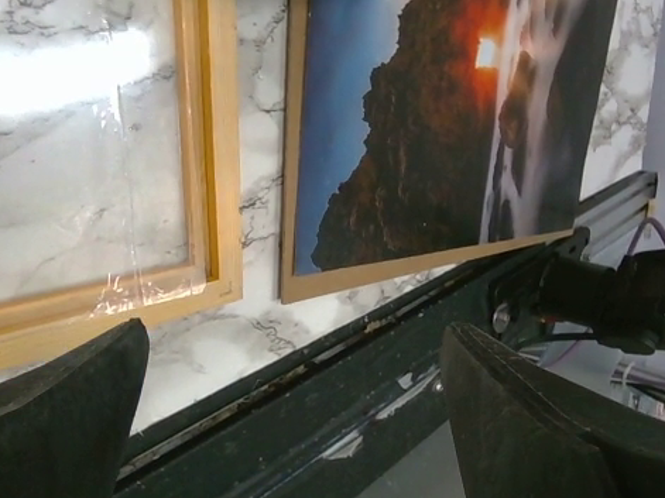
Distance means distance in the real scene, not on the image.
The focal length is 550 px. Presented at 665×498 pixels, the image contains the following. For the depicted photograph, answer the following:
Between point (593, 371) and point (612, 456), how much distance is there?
77.1cm

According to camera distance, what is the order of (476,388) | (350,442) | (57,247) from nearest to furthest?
(476,388)
(57,247)
(350,442)

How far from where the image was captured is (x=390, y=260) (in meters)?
0.386

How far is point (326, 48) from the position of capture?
1.021ft

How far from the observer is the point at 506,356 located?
114 millimetres

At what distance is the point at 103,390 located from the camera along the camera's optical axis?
0.376ft

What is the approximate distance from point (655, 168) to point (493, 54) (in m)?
0.445

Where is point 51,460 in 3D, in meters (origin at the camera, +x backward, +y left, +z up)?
(-0.092, 0.048, -0.036)

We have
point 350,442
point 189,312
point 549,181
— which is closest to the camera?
point 189,312

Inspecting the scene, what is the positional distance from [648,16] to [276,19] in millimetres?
535

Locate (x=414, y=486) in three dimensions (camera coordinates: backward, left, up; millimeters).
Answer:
(-484, -73, -211)

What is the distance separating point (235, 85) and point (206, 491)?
0.755 feet

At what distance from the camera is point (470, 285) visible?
48.5 cm

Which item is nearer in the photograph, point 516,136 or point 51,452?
point 51,452

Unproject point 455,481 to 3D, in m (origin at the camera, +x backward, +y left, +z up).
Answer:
(-0.538, -0.121, -0.230)

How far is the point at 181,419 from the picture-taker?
11.76 inches

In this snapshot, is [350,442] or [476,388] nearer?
[476,388]

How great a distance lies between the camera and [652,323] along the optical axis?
0.464 meters

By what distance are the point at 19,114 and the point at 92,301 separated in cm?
8.5

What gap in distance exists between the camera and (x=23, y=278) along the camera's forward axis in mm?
225

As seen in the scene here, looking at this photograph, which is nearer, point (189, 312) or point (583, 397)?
point (583, 397)

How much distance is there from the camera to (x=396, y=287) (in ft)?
1.338

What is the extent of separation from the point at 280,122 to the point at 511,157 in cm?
25.2
